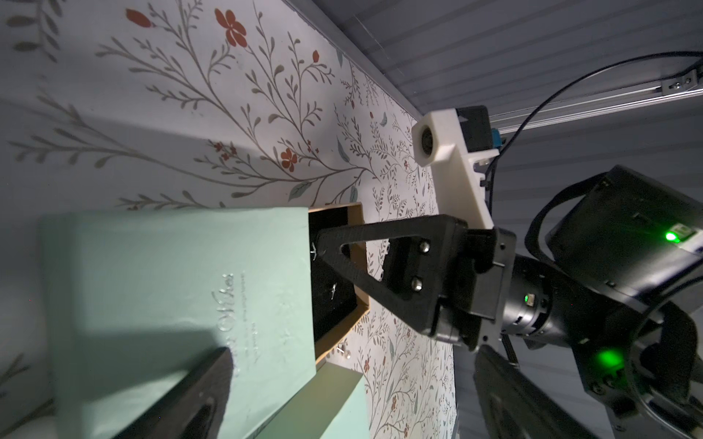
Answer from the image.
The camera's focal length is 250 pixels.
fingers -> the mint-green box lid at <164, 285>: lateral, vertical, depth (millimeters)?
61 to the left, 33 up, 1 forward
